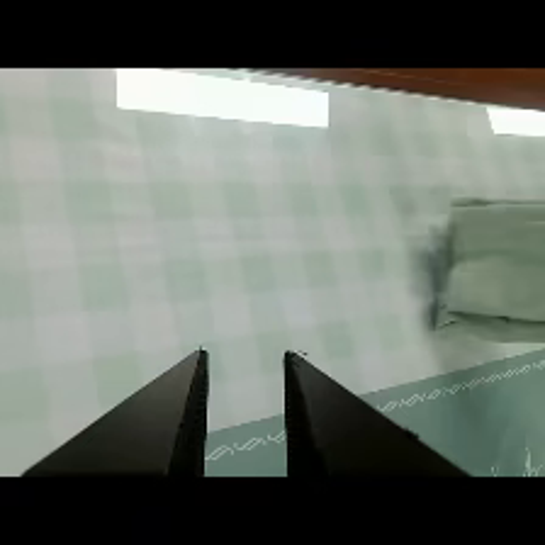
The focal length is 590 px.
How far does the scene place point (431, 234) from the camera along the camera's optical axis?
712mm

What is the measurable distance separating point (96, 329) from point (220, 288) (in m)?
0.122

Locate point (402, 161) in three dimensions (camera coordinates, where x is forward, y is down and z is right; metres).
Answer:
(0.723, -0.149, 0.184)

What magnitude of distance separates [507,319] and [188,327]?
0.352m

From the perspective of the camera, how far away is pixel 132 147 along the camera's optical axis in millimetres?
531

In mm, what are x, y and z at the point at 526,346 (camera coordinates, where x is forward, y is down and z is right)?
(746, 83, 348)

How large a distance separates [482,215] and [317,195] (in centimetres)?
17.4

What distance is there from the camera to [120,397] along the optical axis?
1.518ft

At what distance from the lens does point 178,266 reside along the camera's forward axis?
52.2 cm

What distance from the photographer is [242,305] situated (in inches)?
21.42

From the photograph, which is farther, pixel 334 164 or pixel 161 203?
pixel 334 164

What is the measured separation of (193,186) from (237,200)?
0.155 feet

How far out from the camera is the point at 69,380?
1.463ft

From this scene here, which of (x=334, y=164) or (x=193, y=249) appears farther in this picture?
(x=334, y=164)

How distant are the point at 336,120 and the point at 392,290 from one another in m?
0.209

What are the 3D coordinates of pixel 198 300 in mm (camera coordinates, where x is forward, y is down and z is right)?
(522, 17, -50)

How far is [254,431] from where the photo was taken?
514 millimetres

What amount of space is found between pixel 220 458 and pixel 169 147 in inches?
11.31

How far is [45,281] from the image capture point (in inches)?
18.02

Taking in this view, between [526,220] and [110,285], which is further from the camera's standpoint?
[526,220]

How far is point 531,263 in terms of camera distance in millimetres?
604
